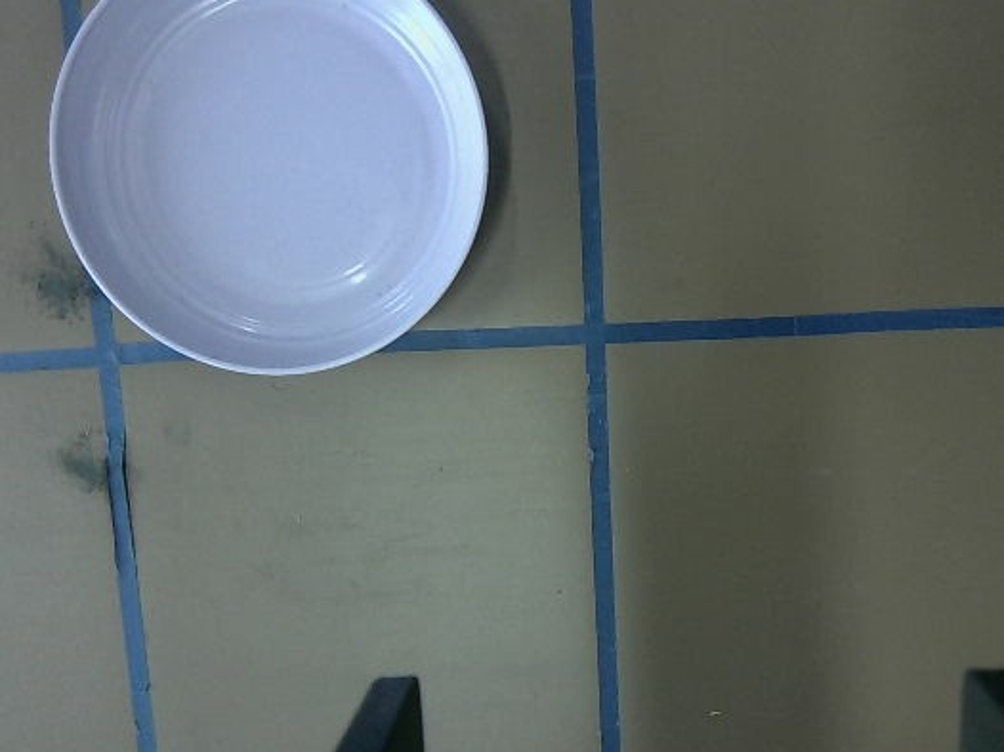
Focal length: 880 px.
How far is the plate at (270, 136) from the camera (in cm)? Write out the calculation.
True size ≈ 19.6 cm
Edge pixels: (50, 149), (485, 149)
Size in the image = 485 - 50 = 435 px
Depth = focal length · true size / size in the image = 880 · 19.6 / 435 = 39.7 cm
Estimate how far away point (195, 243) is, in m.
0.42
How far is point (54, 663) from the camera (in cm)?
45.0
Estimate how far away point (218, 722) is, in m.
0.45
